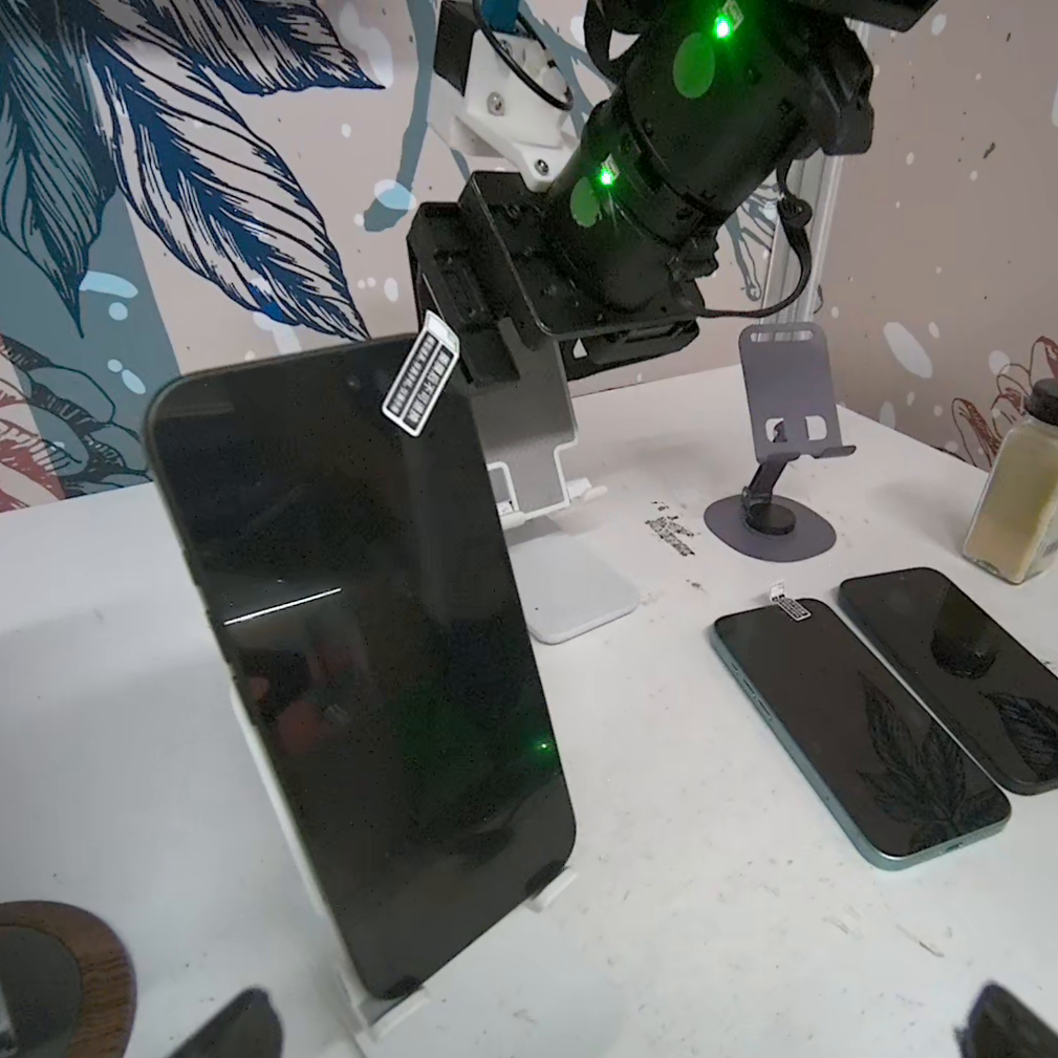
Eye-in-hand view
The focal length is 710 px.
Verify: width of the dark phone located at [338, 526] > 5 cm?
Yes.
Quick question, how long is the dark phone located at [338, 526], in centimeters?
Along its longest axis, the dark phone located at [338, 526] measures 14.5 cm.
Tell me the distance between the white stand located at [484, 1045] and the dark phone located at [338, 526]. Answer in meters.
The distance separating the white stand located at [484, 1045] and the dark phone located at [338, 526] is roughly 0.146 m.
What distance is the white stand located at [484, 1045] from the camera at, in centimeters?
The z-distance from the camera to the white stand located at [484, 1045] is 20.7 cm.
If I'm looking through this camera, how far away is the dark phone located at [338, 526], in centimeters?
The depth of the dark phone located at [338, 526] is 15.9 cm.
